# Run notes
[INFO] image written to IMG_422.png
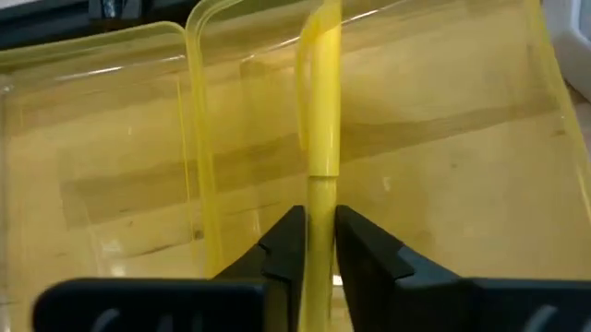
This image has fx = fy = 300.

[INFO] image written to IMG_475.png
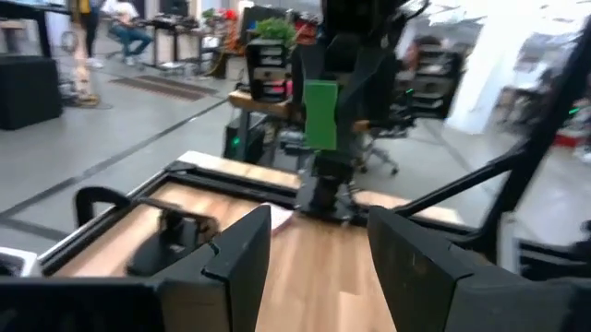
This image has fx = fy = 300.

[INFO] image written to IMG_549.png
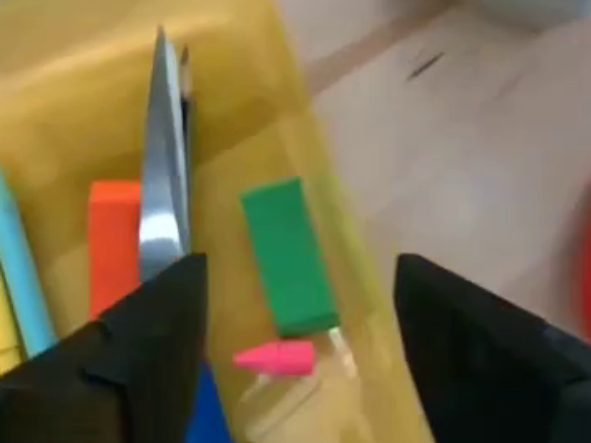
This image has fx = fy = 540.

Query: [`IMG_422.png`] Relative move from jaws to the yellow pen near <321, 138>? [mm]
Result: left 2, up 30, forward 4
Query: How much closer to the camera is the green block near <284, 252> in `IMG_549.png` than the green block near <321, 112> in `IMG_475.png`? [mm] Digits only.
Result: 30
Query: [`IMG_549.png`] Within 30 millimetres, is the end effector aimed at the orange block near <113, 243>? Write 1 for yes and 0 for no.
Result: 0
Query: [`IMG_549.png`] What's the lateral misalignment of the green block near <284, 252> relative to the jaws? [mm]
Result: left 3
